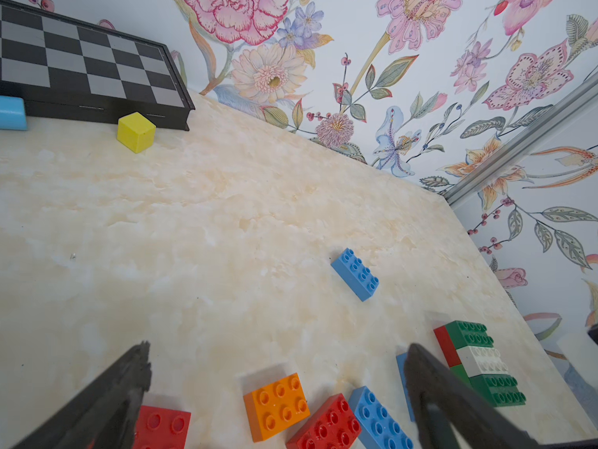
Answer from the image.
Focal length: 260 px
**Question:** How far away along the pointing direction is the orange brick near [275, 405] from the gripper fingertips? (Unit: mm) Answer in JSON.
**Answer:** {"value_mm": 61}

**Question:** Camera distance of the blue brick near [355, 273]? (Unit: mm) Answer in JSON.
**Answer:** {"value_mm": 353}

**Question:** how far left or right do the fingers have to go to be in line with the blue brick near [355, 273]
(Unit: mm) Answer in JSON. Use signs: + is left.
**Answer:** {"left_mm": -105}

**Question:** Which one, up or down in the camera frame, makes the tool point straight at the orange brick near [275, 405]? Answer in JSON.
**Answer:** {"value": "down"}

